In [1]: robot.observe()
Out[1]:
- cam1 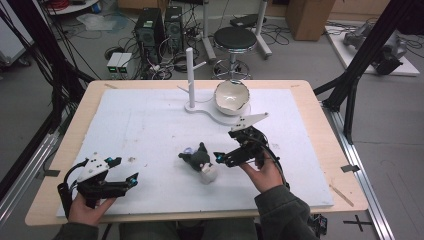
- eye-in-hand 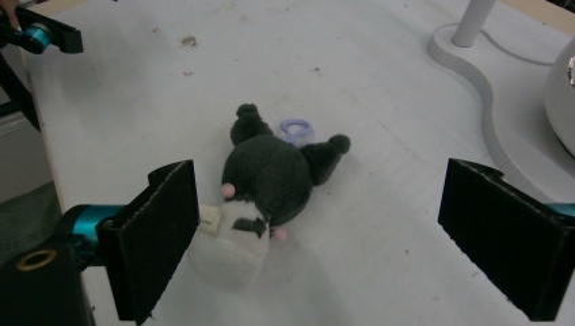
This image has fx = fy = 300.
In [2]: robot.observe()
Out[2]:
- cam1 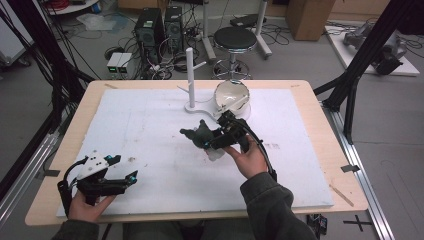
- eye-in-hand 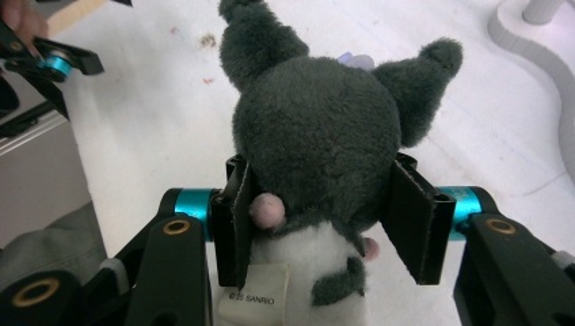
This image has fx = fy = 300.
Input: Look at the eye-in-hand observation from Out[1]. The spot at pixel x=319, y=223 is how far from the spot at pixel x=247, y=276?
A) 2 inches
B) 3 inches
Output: B) 3 inches
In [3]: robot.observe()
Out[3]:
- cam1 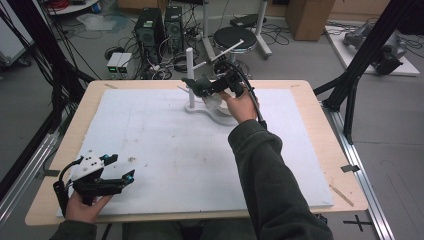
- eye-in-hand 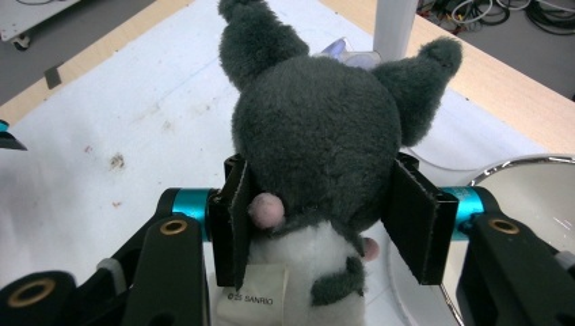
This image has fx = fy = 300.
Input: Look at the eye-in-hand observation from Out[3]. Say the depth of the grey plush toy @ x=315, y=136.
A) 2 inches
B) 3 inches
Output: B) 3 inches
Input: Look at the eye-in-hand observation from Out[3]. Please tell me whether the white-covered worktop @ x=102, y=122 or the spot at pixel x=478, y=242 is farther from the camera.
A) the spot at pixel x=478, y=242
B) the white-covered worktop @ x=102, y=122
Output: B) the white-covered worktop @ x=102, y=122
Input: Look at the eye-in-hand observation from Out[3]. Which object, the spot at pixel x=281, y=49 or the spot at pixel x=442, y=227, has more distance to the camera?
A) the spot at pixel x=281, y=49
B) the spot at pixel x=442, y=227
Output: A) the spot at pixel x=281, y=49
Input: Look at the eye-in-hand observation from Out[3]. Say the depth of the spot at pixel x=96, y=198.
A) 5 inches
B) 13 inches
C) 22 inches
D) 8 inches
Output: B) 13 inches
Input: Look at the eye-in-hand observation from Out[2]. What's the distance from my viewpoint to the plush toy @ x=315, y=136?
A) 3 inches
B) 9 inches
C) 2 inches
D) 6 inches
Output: A) 3 inches
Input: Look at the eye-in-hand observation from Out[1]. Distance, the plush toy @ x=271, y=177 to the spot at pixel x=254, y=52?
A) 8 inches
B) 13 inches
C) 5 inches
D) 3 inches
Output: A) 8 inches
